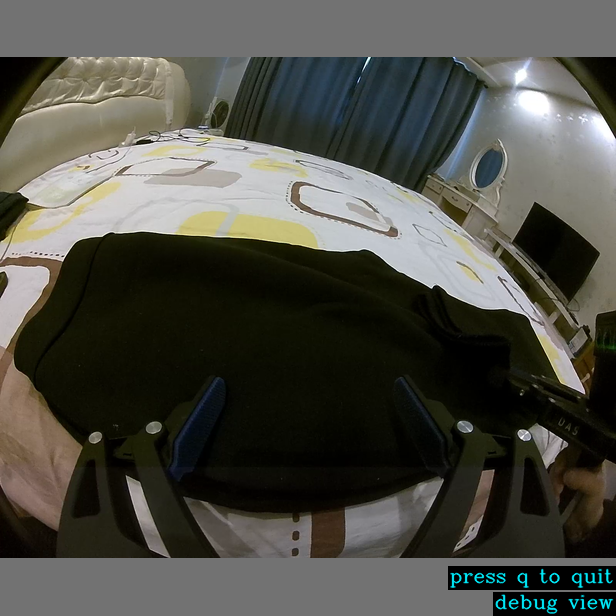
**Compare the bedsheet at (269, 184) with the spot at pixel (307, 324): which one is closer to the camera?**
the spot at pixel (307, 324)

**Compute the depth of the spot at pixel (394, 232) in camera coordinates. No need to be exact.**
48 centimetres

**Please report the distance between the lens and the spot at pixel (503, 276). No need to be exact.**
68 centimetres

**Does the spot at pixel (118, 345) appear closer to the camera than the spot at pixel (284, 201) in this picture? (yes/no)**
yes

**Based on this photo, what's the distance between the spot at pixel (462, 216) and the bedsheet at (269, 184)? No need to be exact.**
242 centimetres

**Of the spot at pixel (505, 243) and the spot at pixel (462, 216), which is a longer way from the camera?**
the spot at pixel (462, 216)

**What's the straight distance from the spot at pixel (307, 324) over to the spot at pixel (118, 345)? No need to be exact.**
13 centimetres

